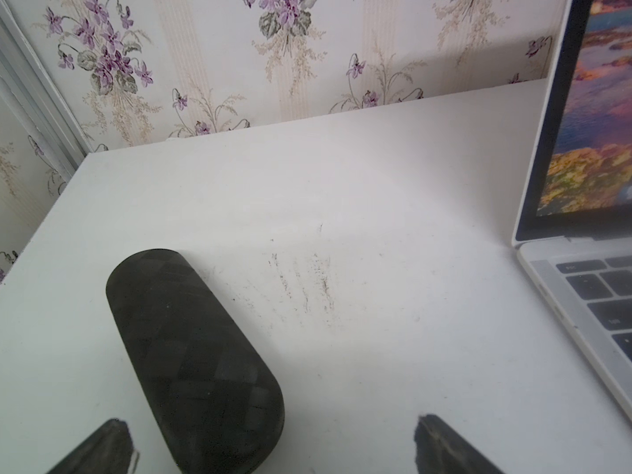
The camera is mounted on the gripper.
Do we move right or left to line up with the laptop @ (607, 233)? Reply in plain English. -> Right, judging by the image.
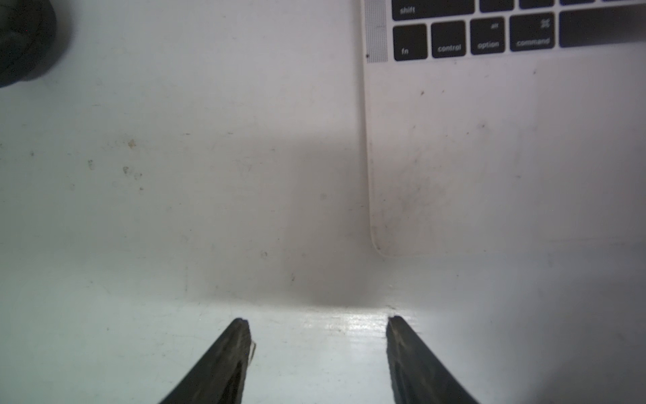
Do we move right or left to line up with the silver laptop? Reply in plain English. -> Right, judging by the image.
